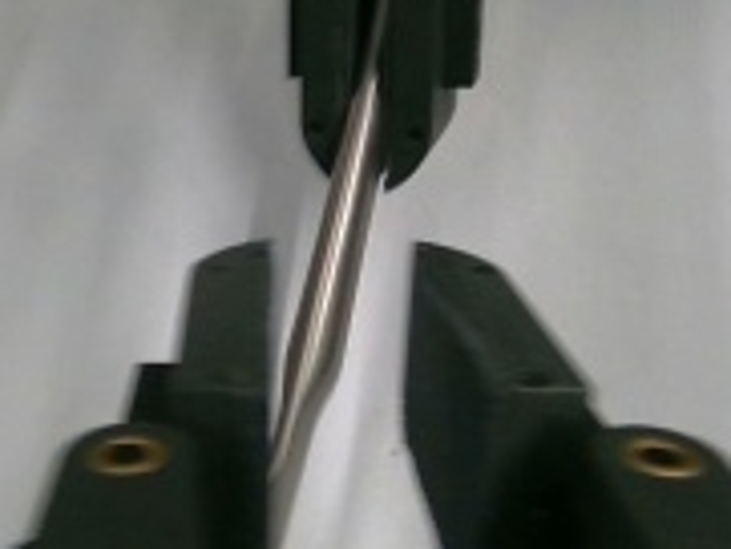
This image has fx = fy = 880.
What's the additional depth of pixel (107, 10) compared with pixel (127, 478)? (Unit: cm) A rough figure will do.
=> 15 centimeters farther.
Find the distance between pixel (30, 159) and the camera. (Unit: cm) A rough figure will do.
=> Maybe 20 centimeters.
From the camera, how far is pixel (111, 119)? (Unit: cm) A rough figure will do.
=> Depth: 20 centimeters.
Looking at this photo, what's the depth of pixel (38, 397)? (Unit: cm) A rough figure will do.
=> The camera is 17 centimeters from pixel (38, 397).
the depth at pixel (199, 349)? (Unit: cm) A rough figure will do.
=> Somewhere near 8 centimeters.
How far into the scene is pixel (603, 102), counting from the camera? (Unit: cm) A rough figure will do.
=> It's 22 centimeters away.
